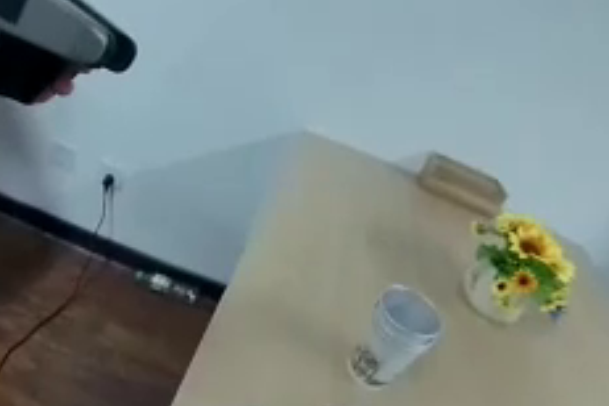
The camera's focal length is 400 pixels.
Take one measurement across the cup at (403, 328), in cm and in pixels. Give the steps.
True span ≈ 11.4 cm
Edge pixels: (375, 385), (421, 293)
Apparent span = √((421 − 375)² + (385 − 293)²) = 103 px
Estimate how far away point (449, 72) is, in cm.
97.4
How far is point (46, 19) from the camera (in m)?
0.18
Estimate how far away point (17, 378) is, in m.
0.98
